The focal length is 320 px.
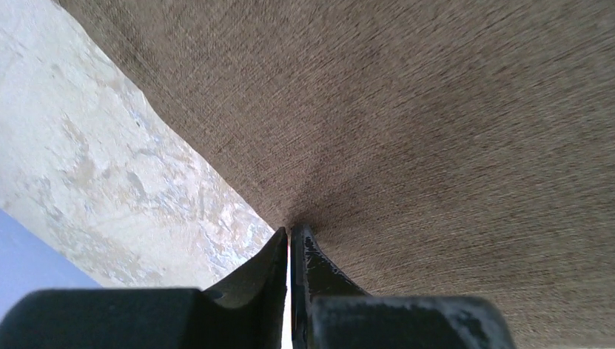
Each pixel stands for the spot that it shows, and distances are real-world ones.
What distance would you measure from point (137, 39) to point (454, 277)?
0.529ft

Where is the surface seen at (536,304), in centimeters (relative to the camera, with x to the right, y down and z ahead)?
(9.2, 5.2, 12.5)

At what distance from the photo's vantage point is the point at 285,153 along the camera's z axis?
130 millimetres

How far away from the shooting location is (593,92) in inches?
3.14

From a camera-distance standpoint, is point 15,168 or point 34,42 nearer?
point 34,42

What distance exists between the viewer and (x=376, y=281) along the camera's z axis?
15.5cm

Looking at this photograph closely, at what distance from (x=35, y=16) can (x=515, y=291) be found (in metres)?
0.231

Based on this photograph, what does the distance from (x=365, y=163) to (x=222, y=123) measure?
2.41 inches

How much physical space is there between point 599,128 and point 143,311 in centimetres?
11.1

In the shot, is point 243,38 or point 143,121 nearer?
point 243,38

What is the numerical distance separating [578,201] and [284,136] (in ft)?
0.327

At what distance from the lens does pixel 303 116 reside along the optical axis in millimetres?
117

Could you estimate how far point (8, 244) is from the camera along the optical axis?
31.9 cm

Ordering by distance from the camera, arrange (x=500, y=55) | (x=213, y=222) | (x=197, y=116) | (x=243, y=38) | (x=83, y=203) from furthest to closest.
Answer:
1. (x=83, y=203)
2. (x=213, y=222)
3. (x=197, y=116)
4. (x=243, y=38)
5. (x=500, y=55)

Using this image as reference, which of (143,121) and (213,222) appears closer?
(143,121)

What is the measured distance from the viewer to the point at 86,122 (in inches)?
6.65

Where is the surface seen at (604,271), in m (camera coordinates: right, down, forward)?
(0.100, 0.033, 0.105)

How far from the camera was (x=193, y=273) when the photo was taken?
23.0 cm

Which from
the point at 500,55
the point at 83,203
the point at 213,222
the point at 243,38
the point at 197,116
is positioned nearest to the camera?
the point at 500,55

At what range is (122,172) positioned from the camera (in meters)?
0.185

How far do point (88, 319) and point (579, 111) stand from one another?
11.3cm

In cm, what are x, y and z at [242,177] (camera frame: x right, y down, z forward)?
(-3.0, 0.1, 14.8)

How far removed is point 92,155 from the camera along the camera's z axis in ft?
0.612
